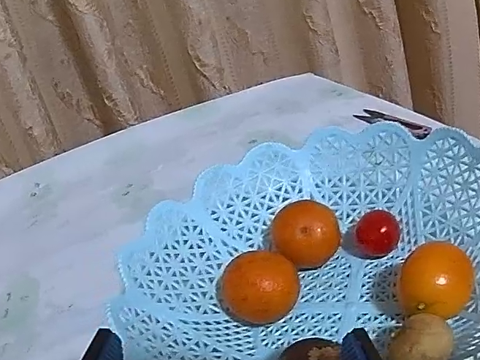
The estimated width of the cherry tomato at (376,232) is 2.6 cm.
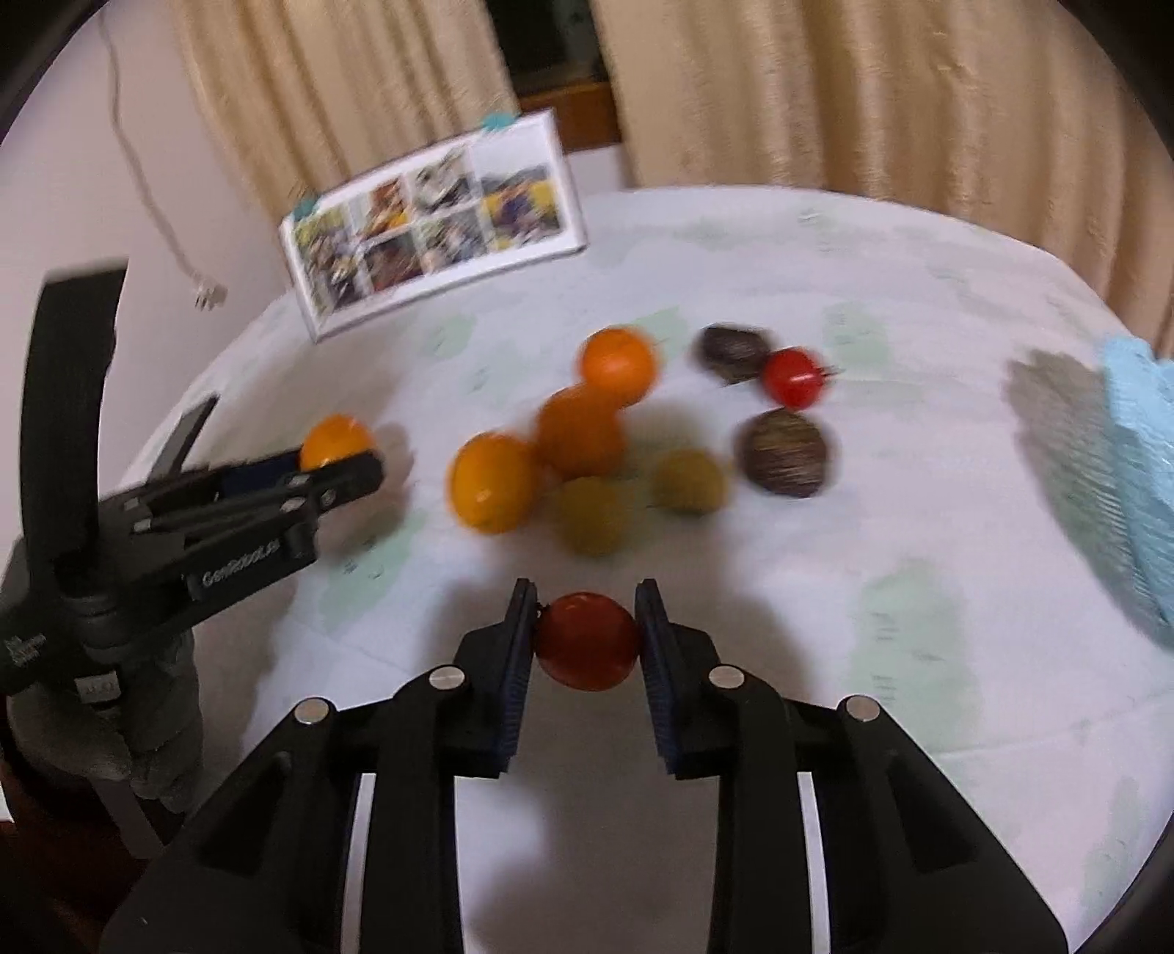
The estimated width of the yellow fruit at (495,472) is 3.5 cm.
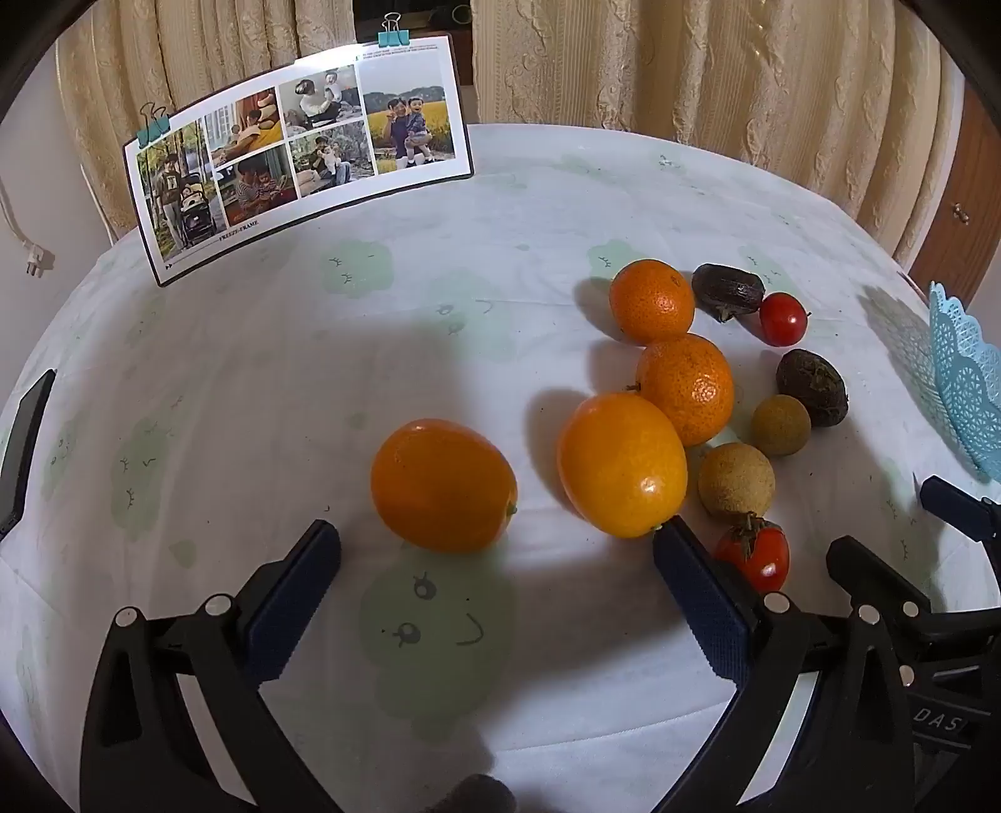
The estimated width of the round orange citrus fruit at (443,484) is 4.0 cm.
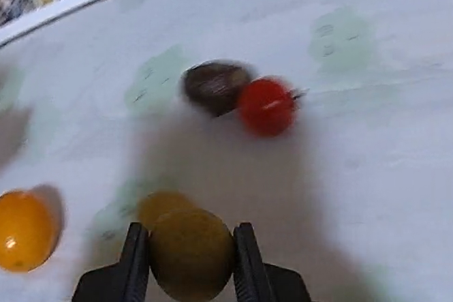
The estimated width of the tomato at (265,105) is 2.9 cm.
